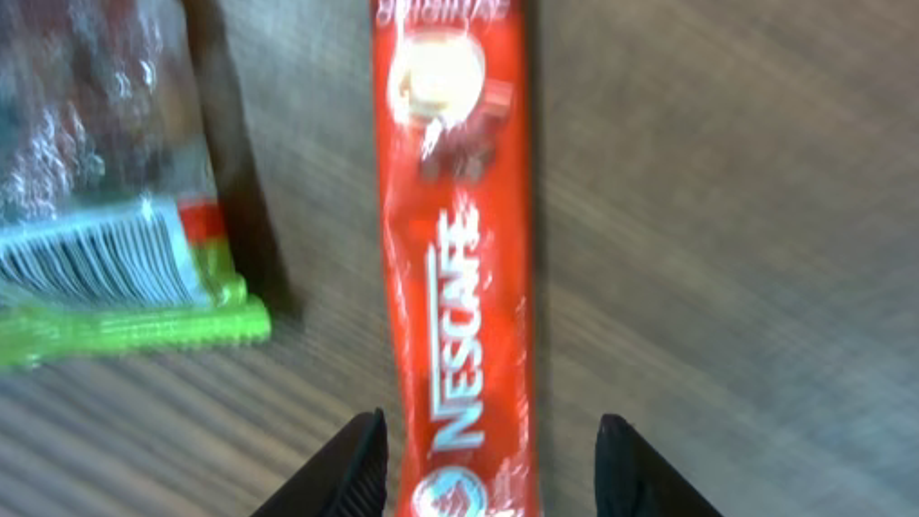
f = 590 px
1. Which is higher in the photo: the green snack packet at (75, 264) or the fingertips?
the green snack packet at (75, 264)
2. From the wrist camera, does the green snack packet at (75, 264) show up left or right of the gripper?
left
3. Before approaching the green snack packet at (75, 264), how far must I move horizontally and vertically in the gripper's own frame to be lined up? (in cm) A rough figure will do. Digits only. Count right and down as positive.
(-7, -2)
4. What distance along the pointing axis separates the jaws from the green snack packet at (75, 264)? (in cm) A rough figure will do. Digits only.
2
